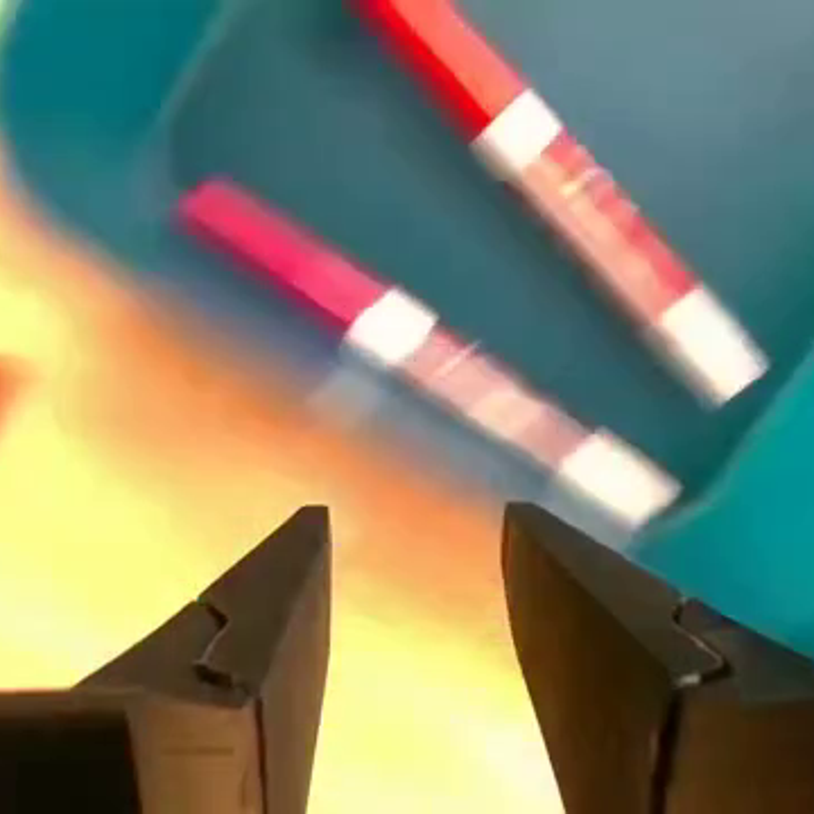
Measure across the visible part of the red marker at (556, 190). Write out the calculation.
True span ≈ 1.9 cm
Edges: (534, 210), (592, 159)
Span in the image = √((592 - 534)² + (210 - 159)²) = 77 px
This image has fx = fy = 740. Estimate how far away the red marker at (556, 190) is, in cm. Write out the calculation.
Distance from the camera = focal length × true span / span in the image = 740 × 1.9 / 77 = 18.3 cm
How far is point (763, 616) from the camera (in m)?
0.16
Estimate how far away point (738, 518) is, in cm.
18.1
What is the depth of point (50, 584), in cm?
18.5
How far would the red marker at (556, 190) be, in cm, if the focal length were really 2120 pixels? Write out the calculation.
Distance from the camera = focal length × true span / span in the image = 2120 × 1.9 / 77 = 52.3 cm
